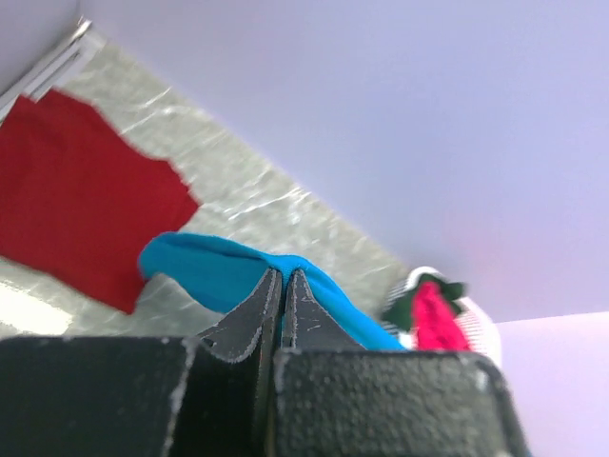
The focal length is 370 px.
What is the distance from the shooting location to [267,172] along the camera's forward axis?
29.58 inches

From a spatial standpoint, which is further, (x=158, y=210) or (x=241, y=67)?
(x=241, y=67)

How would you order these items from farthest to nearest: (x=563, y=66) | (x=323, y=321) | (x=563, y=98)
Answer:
1. (x=563, y=98)
2. (x=563, y=66)
3. (x=323, y=321)

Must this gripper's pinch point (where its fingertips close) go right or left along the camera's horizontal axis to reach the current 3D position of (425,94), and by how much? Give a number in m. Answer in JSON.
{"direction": "right", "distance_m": 0.190}

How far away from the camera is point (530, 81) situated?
1.630 ft

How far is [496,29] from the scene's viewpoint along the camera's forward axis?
458 mm

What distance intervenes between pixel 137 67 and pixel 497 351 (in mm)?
1082

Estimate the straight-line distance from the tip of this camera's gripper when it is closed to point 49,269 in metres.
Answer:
0.44

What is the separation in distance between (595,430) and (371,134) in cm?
76.4

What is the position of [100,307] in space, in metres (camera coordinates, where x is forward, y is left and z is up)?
(0.499, 0.274, -0.104)

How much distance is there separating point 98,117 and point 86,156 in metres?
0.07

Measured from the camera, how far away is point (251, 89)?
2.082 ft

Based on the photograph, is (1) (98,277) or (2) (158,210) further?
(2) (158,210)

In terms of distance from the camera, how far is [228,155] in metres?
0.70

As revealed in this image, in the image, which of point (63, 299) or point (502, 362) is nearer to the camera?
point (63, 299)

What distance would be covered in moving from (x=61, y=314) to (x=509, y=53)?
66.6 centimetres

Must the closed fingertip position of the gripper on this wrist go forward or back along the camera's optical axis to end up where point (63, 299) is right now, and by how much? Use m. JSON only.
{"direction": "forward", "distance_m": 0.327}

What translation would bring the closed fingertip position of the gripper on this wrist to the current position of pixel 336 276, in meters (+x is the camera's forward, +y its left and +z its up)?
(0.633, -0.075, -0.078)

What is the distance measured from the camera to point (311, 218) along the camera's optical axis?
78.8 cm

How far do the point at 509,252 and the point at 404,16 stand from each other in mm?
548

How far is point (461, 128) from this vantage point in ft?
1.91

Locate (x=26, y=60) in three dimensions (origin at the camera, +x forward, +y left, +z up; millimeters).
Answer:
(518, 389, 239)

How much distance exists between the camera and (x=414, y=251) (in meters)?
0.88

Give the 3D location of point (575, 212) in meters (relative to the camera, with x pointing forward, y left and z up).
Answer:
(0.656, -0.485, 0.032)

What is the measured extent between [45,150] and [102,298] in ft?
0.70

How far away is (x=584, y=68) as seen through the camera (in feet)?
1.53

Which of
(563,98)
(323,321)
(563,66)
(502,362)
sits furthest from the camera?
(502,362)
